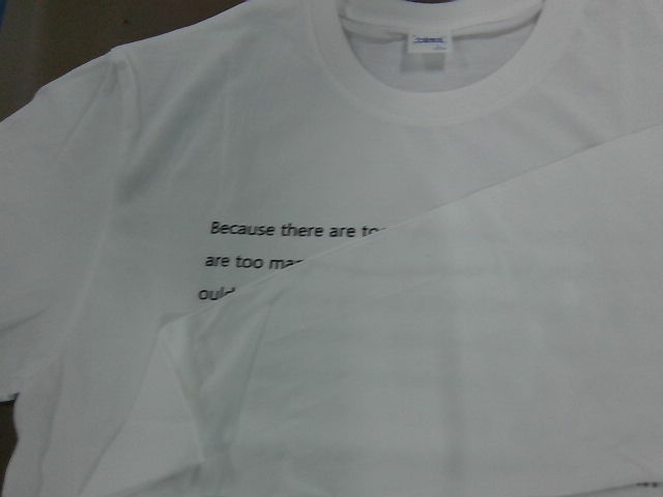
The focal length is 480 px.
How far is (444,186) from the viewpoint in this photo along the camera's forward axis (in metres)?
0.319

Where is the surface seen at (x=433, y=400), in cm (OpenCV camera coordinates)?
(6.0, 9.1, 28.5)

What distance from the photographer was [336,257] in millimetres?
316

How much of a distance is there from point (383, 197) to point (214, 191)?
4.69 inches

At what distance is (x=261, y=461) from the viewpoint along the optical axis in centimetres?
28.4

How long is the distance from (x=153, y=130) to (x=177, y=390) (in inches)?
7.48

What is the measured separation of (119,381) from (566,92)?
0.350m

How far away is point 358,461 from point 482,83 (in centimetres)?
26.1

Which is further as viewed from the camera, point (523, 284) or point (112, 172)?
point (112, 172)

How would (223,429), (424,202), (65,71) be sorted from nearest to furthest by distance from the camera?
(223,429) → (424,202) → (65,71)

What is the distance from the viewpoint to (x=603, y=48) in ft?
1.075

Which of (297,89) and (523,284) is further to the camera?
(297,89)

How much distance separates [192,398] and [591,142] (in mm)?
303

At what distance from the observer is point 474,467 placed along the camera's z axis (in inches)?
10.74

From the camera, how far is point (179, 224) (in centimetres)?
33.6

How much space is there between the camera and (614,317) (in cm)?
28.4

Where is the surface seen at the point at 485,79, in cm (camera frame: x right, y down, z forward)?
(10.6, -11.7, 33.4)

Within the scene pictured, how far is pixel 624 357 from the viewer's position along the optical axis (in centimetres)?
27.8

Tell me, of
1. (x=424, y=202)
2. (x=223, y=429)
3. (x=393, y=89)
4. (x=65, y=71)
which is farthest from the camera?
(x=65, y=71)

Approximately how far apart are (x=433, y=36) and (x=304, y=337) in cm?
23.3

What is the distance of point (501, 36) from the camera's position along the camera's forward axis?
1.116ft

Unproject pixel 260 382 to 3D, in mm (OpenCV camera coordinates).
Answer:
(-45, 84, 297)
